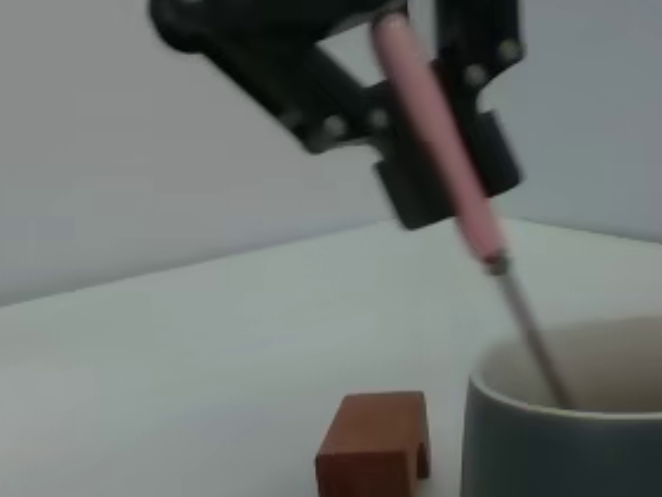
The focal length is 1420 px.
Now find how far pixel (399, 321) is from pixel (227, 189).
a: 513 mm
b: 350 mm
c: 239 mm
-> c: 239 mm
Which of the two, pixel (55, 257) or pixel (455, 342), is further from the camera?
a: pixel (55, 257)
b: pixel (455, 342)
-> a: pixel (55, 257)
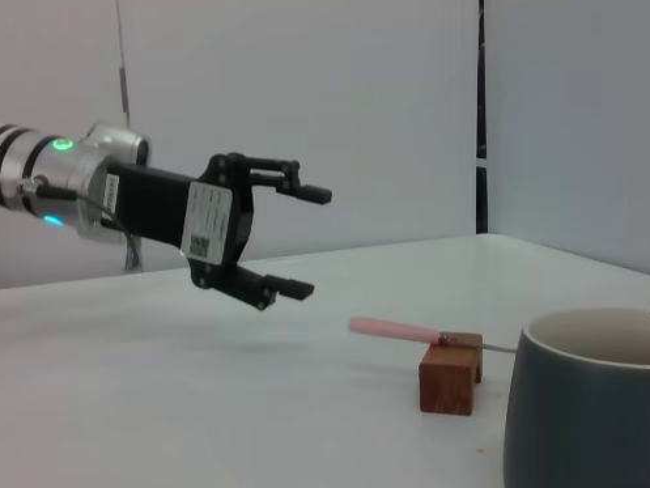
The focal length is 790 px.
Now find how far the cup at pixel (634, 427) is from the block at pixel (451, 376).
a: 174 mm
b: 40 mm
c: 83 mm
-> a: 174 mm
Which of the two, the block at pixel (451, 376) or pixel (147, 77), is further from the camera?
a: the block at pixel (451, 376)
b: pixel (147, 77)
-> b: pixel (147, 77)
